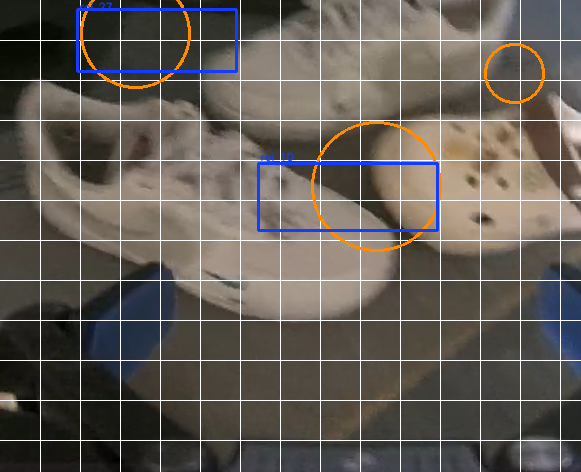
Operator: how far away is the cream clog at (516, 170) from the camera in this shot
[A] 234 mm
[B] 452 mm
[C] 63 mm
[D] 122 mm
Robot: B
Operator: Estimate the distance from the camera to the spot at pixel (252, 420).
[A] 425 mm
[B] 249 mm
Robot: A
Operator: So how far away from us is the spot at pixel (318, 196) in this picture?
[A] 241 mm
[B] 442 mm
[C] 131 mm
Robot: B
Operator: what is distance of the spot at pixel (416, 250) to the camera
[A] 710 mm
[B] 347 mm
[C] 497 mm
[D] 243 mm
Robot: C
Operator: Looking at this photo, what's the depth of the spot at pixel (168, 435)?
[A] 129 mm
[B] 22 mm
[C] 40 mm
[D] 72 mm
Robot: D
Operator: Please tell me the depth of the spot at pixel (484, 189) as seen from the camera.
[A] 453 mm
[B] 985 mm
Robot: A
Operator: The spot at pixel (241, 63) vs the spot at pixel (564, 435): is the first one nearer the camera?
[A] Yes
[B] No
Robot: B
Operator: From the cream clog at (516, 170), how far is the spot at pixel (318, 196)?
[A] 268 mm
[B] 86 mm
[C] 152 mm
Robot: C
